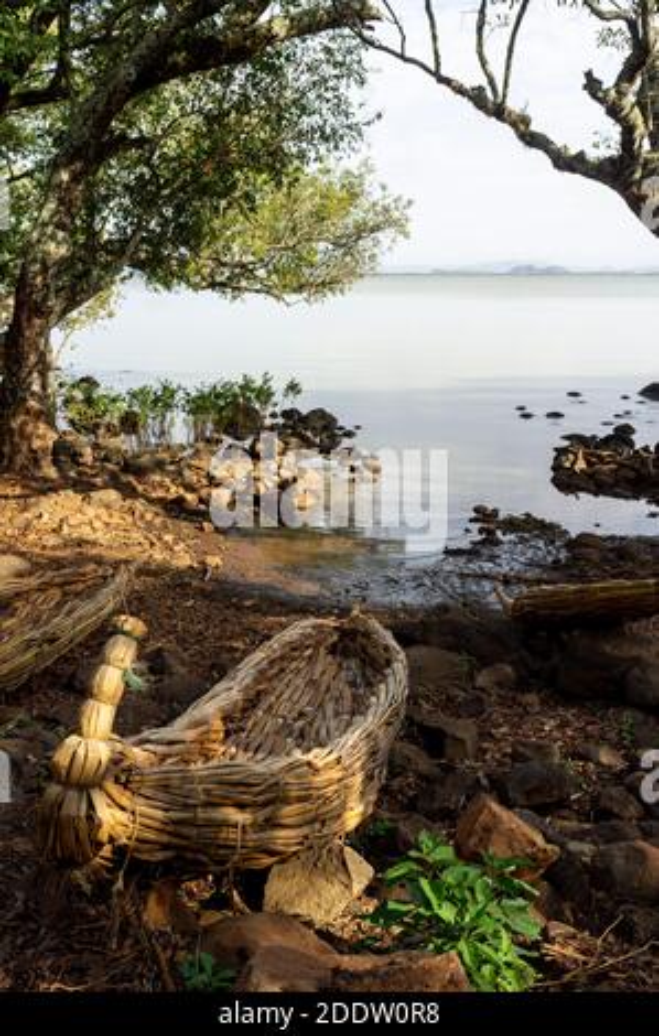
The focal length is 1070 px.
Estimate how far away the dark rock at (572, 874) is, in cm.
541.0
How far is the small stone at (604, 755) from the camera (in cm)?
773.4
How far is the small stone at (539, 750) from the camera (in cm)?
752.0
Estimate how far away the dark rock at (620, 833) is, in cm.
621.5
